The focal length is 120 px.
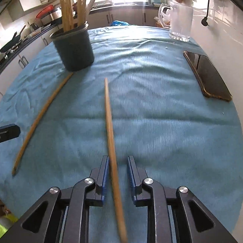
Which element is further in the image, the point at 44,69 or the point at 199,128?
the point at 44,69

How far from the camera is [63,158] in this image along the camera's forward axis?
0.134 meters

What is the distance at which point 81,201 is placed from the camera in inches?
2.11

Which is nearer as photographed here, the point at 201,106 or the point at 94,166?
the point at 94,166

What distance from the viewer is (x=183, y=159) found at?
11.9 centimetres

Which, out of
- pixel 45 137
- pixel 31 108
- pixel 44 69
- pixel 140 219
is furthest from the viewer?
pixel 44 69

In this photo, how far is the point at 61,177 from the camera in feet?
0.399

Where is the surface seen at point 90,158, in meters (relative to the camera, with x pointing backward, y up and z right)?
(-0.132, -0.045, -0.038)

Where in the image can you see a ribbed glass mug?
(180, 20)

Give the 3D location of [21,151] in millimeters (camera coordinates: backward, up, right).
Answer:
(-141, -50, -177)

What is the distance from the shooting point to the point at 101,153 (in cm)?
13.3

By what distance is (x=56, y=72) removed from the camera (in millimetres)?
242

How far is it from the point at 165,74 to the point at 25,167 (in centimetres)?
30.2

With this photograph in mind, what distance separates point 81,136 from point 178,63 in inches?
9.84

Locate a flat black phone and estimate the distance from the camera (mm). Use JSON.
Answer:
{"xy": [209, 78], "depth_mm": 177}

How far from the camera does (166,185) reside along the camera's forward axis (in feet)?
0.353

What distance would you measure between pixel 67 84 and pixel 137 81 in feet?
0.445

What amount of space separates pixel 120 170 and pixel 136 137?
4.4 cm

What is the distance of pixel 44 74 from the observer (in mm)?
250
